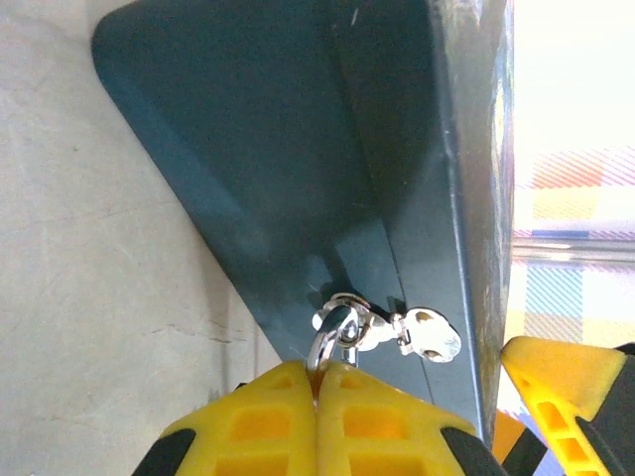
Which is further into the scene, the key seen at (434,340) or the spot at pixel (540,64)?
spot at pixel (540,64)
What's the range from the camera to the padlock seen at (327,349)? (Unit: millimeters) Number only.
89
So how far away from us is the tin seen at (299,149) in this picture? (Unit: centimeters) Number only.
7.7
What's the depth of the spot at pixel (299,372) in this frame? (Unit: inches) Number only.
3.3
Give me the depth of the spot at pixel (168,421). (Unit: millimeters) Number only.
108
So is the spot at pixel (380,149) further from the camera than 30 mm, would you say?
yep
